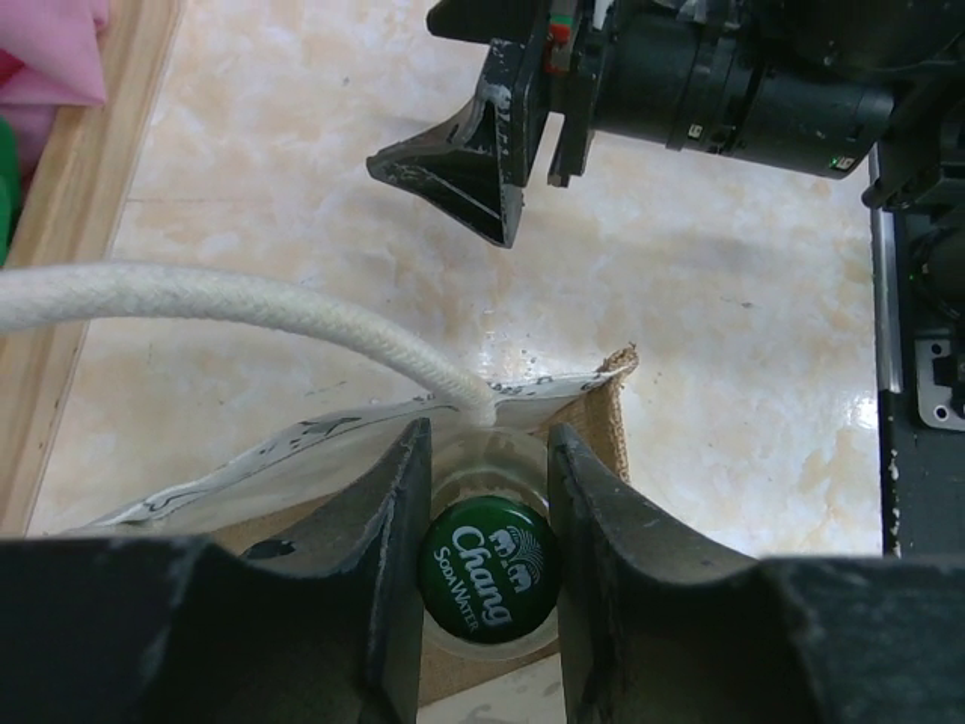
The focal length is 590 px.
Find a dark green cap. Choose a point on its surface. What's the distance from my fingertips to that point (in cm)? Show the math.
Where the fingertips would meet: at (493, 438), depth ≈ 14.9 cm
Dark green cap: at (490, 551), depth ≈ 11.0 cm
Ahead = object depth - fingertip depth = 11.0 - 14.9 = -3.9 cm
Right of the fingertips ≈ -0.1 cm
Down from the fingertips ≈ 1.6 cm
Total distance = √(ahead² + right² + down²) = √((-3.9)² + (-0.1)² + 1.6²) = 4.2 cm
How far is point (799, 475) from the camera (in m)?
0.343
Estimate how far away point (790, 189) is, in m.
0.392
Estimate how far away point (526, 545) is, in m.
0.110
